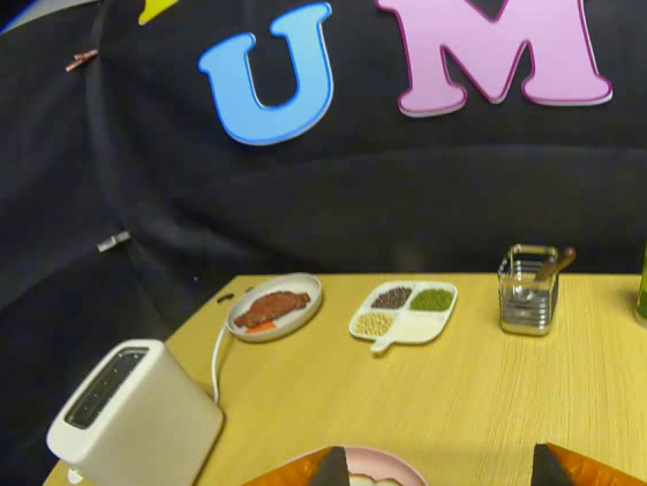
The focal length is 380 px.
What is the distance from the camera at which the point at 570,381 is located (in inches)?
13.63

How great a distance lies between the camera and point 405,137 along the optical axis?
657mm

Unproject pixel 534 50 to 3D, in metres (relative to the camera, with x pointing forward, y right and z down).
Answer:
(0.478, 0.300, -0.385)

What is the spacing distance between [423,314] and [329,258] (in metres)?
0.350

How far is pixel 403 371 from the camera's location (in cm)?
47.2

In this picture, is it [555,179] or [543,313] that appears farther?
[555,179]

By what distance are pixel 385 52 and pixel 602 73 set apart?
0.369 metres

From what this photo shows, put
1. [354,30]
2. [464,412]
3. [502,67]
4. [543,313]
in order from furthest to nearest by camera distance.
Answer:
[354,30] → [502,67] → [543,313] → [464,412]

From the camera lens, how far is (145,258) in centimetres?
110.3

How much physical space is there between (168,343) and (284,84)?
65.3 cm

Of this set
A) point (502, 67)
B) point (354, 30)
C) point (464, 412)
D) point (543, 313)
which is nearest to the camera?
point (464, 412)

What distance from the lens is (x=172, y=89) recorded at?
85.5cm

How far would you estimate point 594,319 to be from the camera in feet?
1.426

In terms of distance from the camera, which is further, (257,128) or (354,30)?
(257,128)

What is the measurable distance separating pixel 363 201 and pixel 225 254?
45.8cm

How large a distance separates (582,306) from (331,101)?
2.008 ft

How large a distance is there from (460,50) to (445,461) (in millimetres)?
682

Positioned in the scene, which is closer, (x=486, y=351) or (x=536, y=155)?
(x=486, y=351)

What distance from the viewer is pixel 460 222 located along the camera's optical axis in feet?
2.234

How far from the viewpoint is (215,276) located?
1084 mm

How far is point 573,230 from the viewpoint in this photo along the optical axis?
580 mm

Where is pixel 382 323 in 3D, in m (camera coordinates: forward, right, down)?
(0.567, 0.089, 0.142)

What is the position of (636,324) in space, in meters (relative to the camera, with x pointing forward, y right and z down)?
(0.387, 0.434, 0.120)
